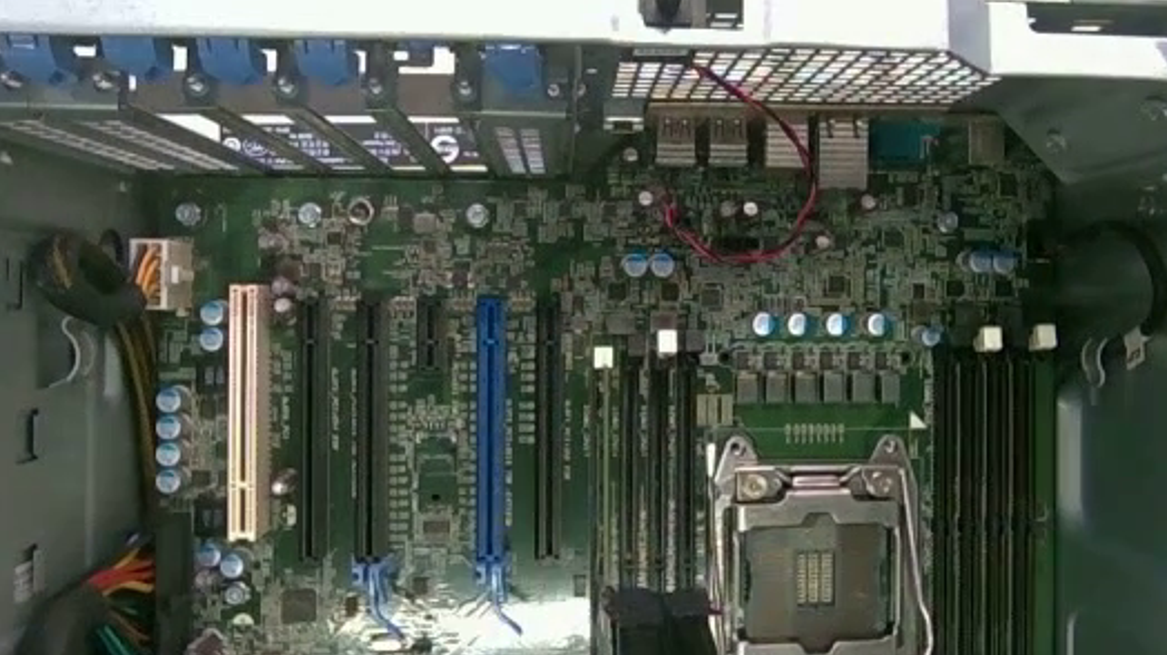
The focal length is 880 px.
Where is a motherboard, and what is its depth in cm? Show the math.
Pixel: (464, 408)
Edge pixels: (158, 485), (936, 425)
Size in the image = sqrt((936 - 158)^2 + (485 - 425)^2) = 780 px
True size: about 27.6 cm
Depth = focal length * true size / size in the image = 880 * 27.6 / 780 = 31.1 cm
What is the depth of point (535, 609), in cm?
31.2
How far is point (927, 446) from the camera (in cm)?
32.3
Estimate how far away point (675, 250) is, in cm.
31.8
